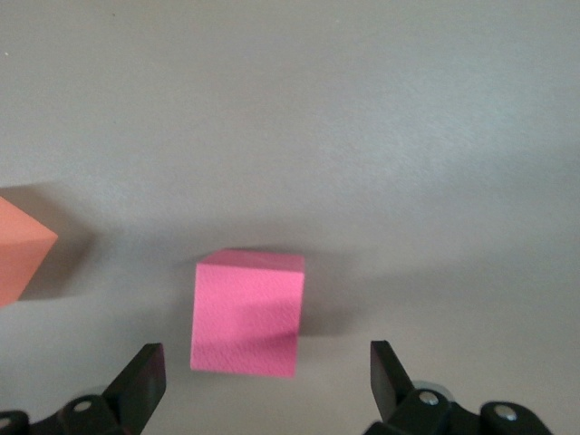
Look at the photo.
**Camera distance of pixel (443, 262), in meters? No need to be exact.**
Around 0.24 m.

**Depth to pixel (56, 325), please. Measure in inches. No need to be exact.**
Around 10 in.

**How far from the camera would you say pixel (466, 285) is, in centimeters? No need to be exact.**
Around 25 cm.

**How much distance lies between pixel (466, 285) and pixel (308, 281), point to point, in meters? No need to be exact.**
Around 0.11 m.

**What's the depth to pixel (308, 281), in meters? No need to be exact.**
Around 0.25 m.

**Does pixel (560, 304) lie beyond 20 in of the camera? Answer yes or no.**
No.

